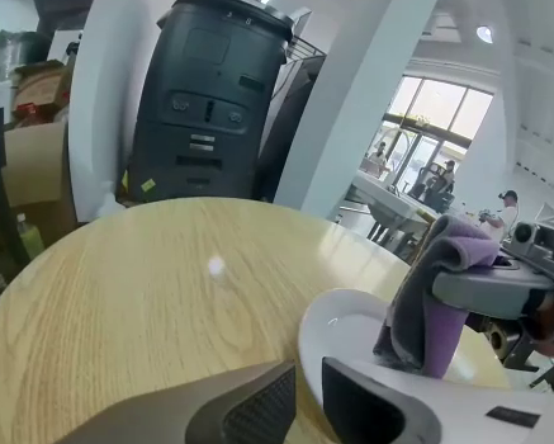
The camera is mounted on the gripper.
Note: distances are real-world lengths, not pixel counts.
**Question:** dist pixel column 226, row 324 to pixel column 429, row 365?
**Answer:** ~17.2 cm

**Question:** Quick one: depth of pixel column 287, row 246?
**Answer:** ~25.7 cm

**Question:** Please tell me the depth of pixel column 429, row 365 as seen from the camera.
**Answer:** ~9.6 cm

**Question:** Along the viewing direction, how far away is pixel column 226, row 324?
**Answer:** ~13.2 cm

**Question:** what's the real distance pixel column 204, row 320 to pixel column 235, row 350
**Answer:** ~3.3 cm

**Question:** Please identify which of pixel column 204, row 320 and pixel column 260, row 258 is nearest the camera.
**Answer:** pixel column 204, row 320

**Question:** Depth reading at pixel column 425, row 251?
**Answer:** ~10.5 cm

